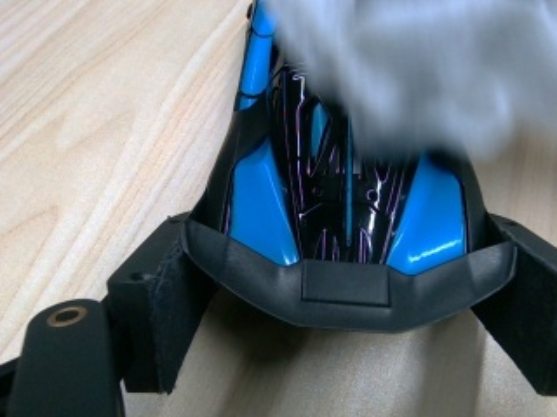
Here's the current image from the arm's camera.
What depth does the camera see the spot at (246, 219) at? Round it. Roughly 7 centimeters.
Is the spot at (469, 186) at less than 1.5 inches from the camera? Nope.
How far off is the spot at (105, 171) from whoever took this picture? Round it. Roughly 13 centimeters.
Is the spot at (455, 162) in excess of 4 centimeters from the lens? Yep.
